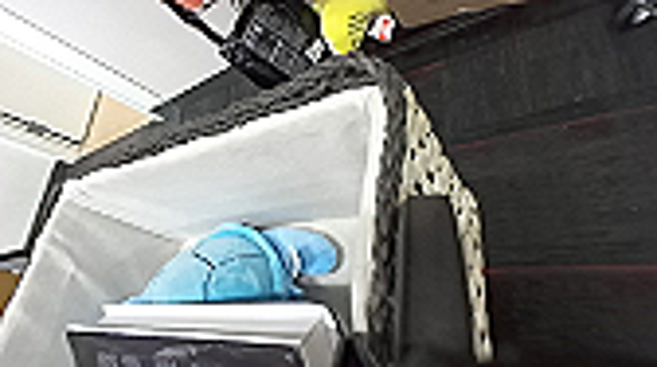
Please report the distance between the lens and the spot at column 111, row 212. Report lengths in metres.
0.374 metres.
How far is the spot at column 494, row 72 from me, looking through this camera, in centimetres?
93.1 centimetres.
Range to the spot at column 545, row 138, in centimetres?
79.9 centimetres.
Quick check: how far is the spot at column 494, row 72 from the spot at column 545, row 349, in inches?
27.1 inches.
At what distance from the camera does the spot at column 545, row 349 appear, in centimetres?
67.8 centimetres.
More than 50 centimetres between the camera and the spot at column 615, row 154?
Yes.
